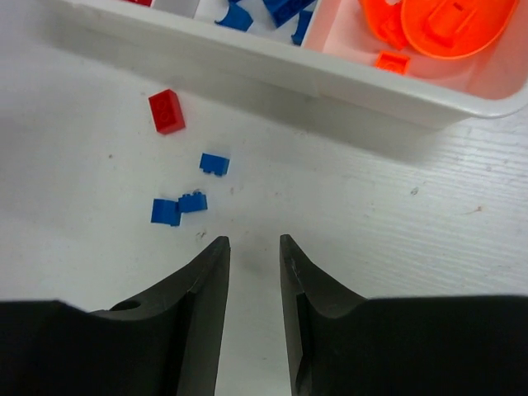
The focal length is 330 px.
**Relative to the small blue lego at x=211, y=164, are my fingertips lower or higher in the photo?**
The fingertips are lower in the photo.

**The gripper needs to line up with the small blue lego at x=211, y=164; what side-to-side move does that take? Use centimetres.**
From here, 2.7 centimetres to the left.

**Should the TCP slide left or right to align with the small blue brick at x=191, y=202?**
Left, judging by the image.

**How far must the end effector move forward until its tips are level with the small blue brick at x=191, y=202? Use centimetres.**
Roughly 4.8 centimetres ahead of the tips.

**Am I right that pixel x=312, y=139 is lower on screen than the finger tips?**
No.

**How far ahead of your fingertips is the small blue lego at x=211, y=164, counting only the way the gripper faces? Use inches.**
2.5 inches or so.

